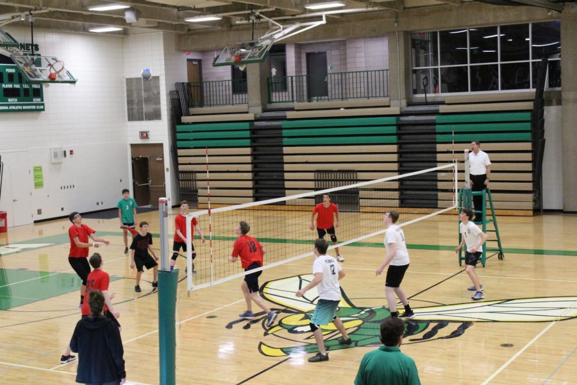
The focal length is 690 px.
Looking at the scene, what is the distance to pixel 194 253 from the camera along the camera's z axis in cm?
1416

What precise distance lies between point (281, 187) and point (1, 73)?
10.2m

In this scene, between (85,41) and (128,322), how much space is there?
16.6 meters

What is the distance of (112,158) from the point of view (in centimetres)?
2675

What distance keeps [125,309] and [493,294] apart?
6445 millimetres

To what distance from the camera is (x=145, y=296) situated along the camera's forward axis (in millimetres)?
13156

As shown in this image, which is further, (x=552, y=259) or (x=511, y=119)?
(x=511, y=119)

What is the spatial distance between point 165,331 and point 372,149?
17477 millimetres

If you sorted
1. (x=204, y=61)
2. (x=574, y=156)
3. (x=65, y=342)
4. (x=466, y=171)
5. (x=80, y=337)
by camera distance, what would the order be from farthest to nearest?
(x=204, y=61)
(x=574, y=156)
(x=466, y=171)
(x=65, y=342)
(x=80, y=337)

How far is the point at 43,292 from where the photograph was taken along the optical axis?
1389 cm

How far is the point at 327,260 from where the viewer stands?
9078 mm

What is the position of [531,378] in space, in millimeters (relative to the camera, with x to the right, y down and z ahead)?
(2839, 2171, 8094)

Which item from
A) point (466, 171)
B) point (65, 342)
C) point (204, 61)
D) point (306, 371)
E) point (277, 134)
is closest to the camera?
point (306, 371)

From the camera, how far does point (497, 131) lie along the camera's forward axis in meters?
21.5

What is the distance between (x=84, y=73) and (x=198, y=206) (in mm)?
6436

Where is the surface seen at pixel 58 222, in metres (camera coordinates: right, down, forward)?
(-7.99, 1.06, 23.98)

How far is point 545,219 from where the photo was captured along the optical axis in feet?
66.8

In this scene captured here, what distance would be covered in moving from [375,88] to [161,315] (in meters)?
19.8

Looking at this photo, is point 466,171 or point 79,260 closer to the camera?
point 79,260

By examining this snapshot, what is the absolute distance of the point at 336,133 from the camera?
23875 millimetres

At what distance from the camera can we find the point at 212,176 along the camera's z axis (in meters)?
26.3

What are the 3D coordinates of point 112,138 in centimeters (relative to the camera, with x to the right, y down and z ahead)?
(-679, -209, 2670)
